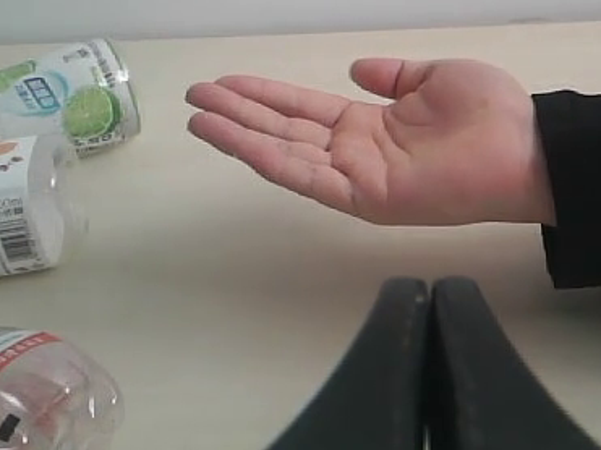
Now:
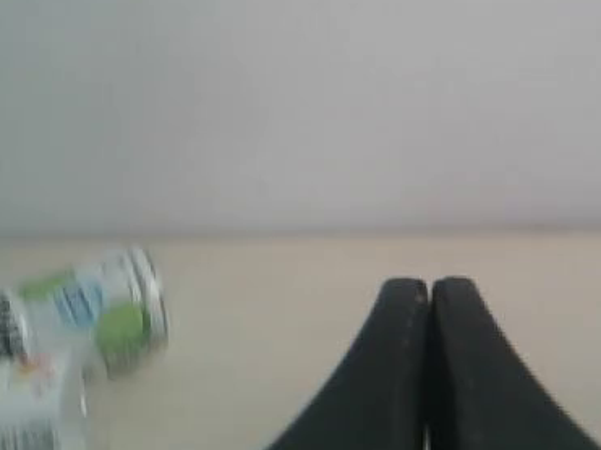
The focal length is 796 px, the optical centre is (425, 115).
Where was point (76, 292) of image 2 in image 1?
[39, 82]
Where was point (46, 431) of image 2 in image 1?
[17, 205]
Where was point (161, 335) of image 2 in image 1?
[132, 120]
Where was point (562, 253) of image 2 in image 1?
[544, 37]
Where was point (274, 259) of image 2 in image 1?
[248, 50]
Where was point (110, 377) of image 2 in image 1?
[82, 158]
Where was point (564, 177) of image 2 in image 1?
out of view
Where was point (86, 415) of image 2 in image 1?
[60, 192]
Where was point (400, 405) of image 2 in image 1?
on the gripper
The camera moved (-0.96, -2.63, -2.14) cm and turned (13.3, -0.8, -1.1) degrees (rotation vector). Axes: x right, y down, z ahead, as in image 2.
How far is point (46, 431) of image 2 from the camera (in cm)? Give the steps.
In image 1: (17, 205)
Lens distortion: small
Without the rotation = (17, 205) rotated by (-13.3, 0.8, 1.1) degrees = (6, 391)
Disparity in x = 6 - 46 = -40 px
Pixels from centre = 6 - 425 = -419 px
Depth = (focal length * move right - pixels from centre * move ahead) / disparity = (796 * (-0.96) - (-419) * (-2.14)) / (-40) = (-764.16 - 896.66) / (-40) = -1660.82 / (-40) = 41.5 cm
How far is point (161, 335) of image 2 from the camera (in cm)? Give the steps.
In image 1: (132, 120)
Lens distortion: small
Without the rotation = (132, 120) rotated by (-13.3, 0.8, 1.1) degrees = (135, 302)
Disparity in y = 302 - 335 = -33 px
Pixels from centre = 302 - 115 = 187 px
Depth = (focal length * move down - pixels from centre * move ahead) / disparity = (796 * (-2.63) - 187 * (-2.14)) / (-33) = (-2093.48 - (-400.18)) / (-33) = -1693.3 / (-33) = 51.3 cm
